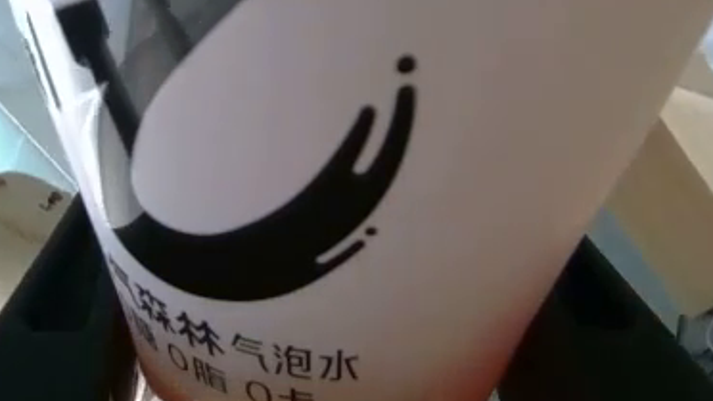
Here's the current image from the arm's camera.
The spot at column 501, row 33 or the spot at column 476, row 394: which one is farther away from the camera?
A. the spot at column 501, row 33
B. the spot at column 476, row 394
B. the spot at column 476, row 394
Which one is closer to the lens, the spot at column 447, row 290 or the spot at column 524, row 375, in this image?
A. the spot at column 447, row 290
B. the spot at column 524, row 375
A. the spot at column 447, row 290
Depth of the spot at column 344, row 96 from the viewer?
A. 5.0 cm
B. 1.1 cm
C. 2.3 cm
A. 5.0 cm
